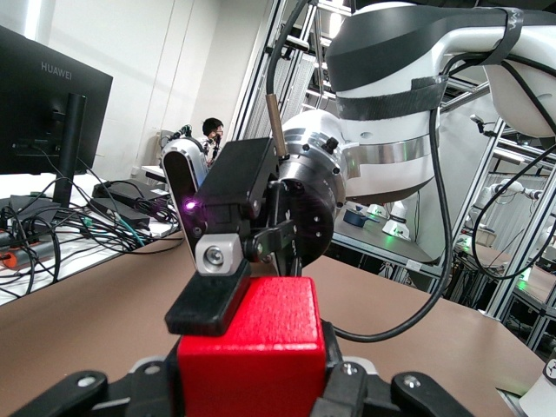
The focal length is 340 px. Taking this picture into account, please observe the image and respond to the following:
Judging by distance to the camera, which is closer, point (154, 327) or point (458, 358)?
point (154, 327)

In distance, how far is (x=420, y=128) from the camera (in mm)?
305

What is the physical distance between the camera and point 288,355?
0.109m

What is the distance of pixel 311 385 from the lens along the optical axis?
11.0cm

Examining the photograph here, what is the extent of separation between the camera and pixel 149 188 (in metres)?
1.293

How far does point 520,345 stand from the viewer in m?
1.068

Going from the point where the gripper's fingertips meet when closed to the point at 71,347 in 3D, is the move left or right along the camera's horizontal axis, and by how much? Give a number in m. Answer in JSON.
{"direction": "left", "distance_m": 0.290}

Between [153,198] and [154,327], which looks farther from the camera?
[153,198]

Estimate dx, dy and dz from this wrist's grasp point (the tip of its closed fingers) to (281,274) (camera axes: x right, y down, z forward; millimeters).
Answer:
(11, -21, 59)

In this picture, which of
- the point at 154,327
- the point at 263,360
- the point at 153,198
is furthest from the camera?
the point at 153,198

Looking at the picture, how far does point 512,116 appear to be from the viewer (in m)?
0.354

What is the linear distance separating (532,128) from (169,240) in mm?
903

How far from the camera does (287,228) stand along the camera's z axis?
0.224m

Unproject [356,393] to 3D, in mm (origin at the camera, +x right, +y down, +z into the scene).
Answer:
(23, 54, 101)

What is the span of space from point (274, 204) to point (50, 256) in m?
0.672

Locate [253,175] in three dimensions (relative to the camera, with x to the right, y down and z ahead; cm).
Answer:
(-1.5, -2.0, 18.2)

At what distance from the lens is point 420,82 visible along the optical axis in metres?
0.289

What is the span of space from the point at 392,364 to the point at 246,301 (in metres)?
0.698

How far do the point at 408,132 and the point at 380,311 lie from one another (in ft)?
2.586

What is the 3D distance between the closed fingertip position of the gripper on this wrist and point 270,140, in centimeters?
12.5

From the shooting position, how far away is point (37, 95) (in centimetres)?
80.9

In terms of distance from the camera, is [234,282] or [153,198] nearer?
[234,282]

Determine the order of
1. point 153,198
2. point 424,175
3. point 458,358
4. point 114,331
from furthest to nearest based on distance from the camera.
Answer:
1. point 153,198
2. point 458,358
3. point 114,331
4. point 424,175

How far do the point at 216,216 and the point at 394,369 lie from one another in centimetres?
68.1

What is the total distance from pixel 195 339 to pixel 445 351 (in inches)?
36.47

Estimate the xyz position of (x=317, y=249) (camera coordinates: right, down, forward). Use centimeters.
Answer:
(3.1, 3.2, 28.6)

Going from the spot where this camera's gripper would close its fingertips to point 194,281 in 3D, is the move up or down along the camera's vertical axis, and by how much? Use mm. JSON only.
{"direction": "up", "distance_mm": 33}
